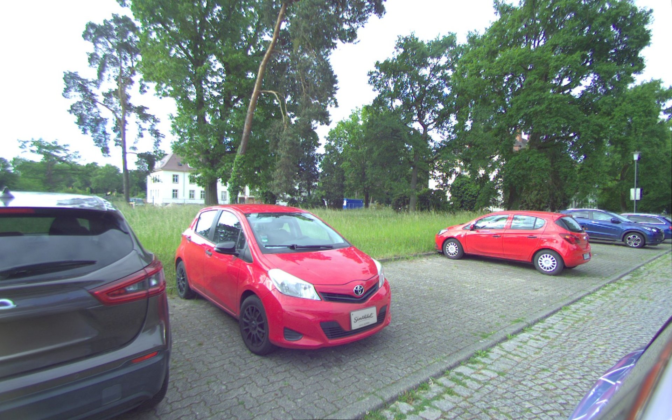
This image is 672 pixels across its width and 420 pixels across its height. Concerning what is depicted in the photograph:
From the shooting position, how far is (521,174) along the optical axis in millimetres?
33984

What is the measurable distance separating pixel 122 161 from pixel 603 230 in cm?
4230

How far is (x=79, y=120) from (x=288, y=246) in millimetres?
44174

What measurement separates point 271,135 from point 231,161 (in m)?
5.37

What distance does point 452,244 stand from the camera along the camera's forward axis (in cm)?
1023

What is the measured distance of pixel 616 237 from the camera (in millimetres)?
15466

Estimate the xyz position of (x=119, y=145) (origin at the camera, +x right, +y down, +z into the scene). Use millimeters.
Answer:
(-24954, -6904, 40861)

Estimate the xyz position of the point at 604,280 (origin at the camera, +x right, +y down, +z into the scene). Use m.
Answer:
(5.98, 1.56, 7.61)

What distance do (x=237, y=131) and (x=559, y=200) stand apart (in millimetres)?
45855

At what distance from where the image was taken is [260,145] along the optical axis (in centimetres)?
2831

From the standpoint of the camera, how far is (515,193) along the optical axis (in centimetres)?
3708

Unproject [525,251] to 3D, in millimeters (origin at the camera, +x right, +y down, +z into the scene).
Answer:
(4880, 1108, 8729)

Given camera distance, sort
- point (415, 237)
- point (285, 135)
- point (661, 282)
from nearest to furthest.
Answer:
point (661, 282) < point (415, 237) < point (285, 135)

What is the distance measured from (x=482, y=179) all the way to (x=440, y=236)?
3755cm

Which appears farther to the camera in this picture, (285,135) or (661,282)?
(285,135)

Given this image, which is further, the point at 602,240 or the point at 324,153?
the point at 324,153

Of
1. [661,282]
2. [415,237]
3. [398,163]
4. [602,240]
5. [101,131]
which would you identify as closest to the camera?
[661,282]

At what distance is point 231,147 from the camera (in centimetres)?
3041

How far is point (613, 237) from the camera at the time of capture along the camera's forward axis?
51.0 ft

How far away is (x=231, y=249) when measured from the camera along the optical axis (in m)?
4.84

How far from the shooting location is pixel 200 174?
2712 cm

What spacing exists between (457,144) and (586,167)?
12956 millimetres

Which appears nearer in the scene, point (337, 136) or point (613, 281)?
point (613, 281)
